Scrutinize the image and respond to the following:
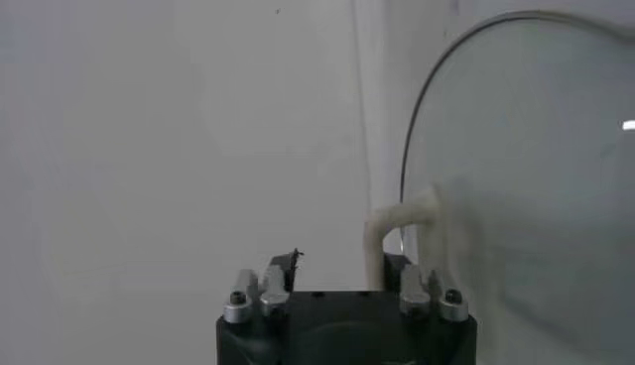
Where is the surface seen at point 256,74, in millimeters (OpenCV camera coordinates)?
(-99, -172, 515)

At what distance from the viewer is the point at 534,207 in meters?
0.156

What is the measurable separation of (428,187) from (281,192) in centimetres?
27.4

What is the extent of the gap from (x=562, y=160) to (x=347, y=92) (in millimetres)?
417

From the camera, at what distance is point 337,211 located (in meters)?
0.517

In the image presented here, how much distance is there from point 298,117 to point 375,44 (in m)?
0.168

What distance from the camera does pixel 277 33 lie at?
0.522 metres

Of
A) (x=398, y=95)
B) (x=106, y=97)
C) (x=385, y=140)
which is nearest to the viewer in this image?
(x=398, y=95)

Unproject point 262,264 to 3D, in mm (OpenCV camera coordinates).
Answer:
(-87, 124, 502)

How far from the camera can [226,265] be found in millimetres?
497

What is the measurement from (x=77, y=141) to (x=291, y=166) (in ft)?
1.050

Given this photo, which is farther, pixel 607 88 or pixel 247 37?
pixel 247 37

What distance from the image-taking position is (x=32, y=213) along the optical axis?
0.472 meters

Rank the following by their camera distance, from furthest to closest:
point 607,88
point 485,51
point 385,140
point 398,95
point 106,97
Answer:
point 106,97
point 385,140
point 398,95
point 485,51
point 607,88

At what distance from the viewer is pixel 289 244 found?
1.666 ft

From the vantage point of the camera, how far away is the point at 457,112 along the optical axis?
222mm

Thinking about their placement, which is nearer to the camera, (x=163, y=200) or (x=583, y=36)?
(x=583, y=36)

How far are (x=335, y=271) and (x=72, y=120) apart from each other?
0.459m

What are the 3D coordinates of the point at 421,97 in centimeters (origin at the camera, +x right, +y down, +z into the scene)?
(8.8, -7.4, 28.2)

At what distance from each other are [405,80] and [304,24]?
28.4 cm

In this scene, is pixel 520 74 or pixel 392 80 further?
pixel 392 80

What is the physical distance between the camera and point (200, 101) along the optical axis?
50.4 cm

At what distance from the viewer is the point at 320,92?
52.3 centimetres
